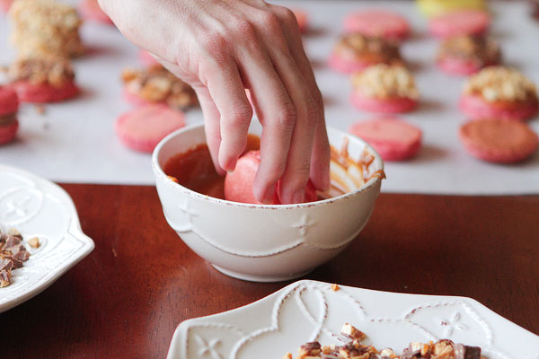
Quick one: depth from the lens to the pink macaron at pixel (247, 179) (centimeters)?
It's about 44.6 cm away.
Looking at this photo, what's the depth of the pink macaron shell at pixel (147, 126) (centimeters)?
I'd say 65.6 cm.
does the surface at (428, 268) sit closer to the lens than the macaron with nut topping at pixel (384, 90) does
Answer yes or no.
Yes.
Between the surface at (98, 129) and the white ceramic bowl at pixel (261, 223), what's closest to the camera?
The closer one is the white ceramic bowl at pixel (261, 223).
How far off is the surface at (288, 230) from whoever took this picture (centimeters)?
The surface at (288, 230) sits about 41.2 cm away.
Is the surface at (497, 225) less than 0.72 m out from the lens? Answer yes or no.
Yes.
